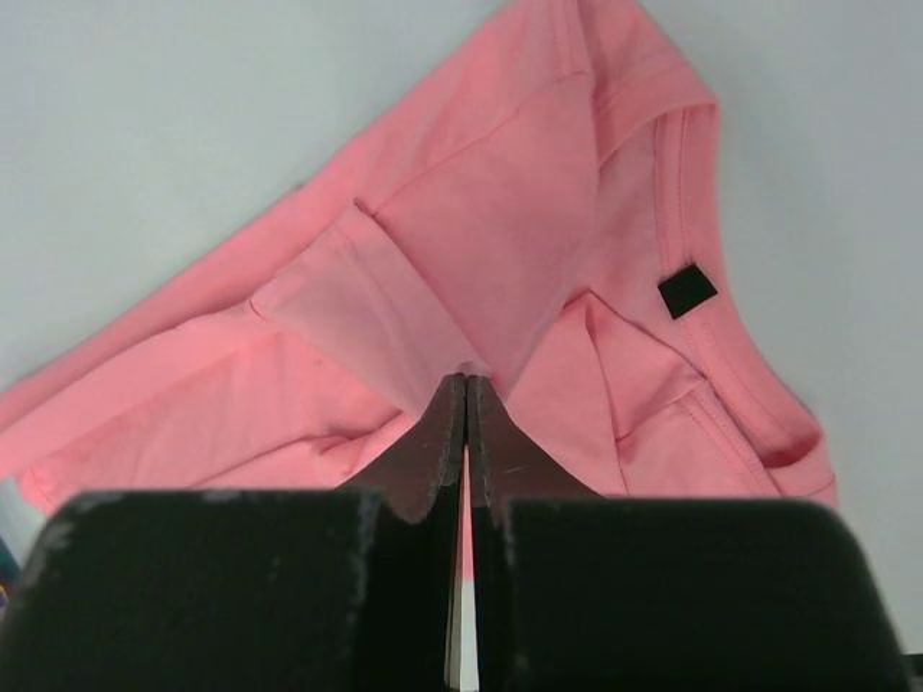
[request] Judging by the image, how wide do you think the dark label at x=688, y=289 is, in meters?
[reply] 0.019m
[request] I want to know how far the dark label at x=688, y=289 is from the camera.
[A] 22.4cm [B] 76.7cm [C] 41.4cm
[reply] A
